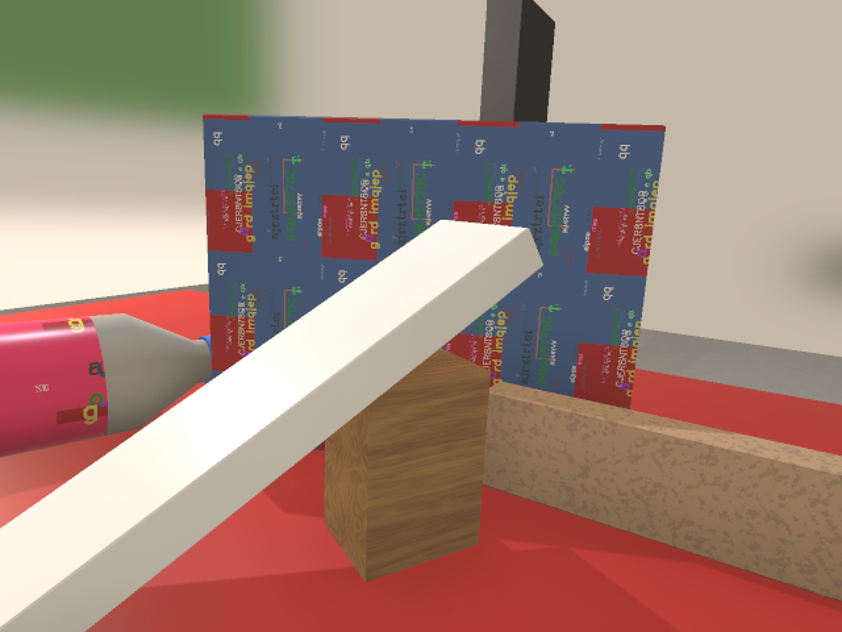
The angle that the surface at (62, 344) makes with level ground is 40°.
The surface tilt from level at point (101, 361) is 61°.
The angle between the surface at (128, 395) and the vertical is 6°.
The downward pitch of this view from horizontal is 12°.
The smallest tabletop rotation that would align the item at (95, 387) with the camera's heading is 50°.
